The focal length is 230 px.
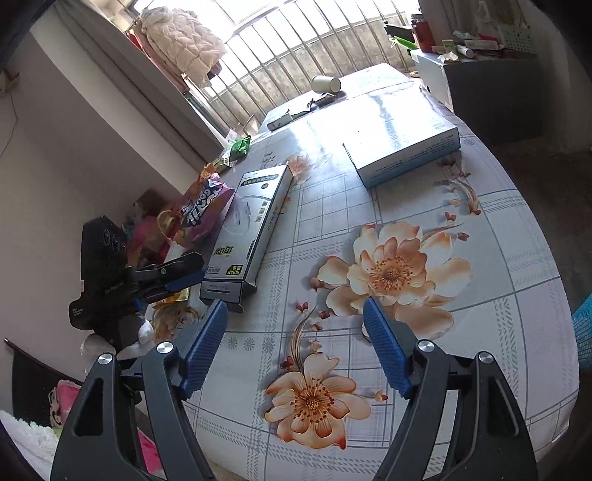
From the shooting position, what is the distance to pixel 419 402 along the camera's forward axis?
4.8 cm

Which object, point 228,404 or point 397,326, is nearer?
point 397,326

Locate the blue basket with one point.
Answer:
(585, 333)

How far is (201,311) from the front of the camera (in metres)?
0.284

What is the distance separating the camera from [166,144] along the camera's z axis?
1.117 metres

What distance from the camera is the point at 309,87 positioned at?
71.86 inches

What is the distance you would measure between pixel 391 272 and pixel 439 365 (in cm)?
12.4

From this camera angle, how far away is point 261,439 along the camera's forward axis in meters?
0.144

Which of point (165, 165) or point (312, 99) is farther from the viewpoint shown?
point (165, 165)

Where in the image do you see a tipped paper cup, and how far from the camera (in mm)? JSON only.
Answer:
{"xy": [326, 84], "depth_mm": 602}

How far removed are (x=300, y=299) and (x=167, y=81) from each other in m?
1.298

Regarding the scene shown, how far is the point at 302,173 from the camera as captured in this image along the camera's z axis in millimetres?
336

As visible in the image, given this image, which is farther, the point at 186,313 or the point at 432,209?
the point at 186,313

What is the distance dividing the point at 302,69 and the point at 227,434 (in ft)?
7.751

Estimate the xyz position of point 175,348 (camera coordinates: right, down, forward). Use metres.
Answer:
(-0.045, 0.040, 0.072)

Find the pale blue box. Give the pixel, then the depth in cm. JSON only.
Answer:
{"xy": [403, 148], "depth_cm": 20.3}

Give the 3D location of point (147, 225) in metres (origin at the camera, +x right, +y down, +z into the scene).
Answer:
(-0.862, -0.115, 1.146)

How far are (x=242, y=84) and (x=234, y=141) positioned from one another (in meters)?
0.913

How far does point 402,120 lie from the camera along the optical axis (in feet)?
0.747

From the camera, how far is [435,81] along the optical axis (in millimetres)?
606
